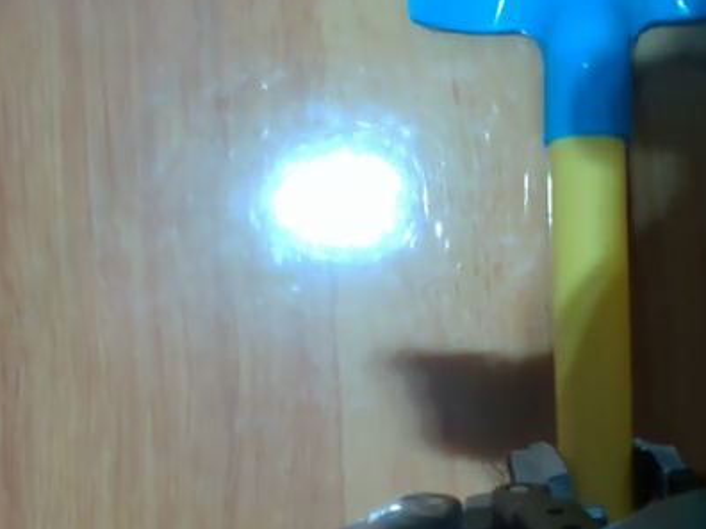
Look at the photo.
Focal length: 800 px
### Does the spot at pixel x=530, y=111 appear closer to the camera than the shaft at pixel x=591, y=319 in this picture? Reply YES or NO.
NO.

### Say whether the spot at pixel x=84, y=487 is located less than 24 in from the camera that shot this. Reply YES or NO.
YES.

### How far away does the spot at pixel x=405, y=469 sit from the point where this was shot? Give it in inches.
10 in.

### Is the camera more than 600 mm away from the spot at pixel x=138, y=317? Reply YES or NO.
NO.

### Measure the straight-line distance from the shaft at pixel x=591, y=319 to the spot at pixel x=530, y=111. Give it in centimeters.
8 cm.

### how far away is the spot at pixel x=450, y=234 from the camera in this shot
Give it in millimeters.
242 mm.

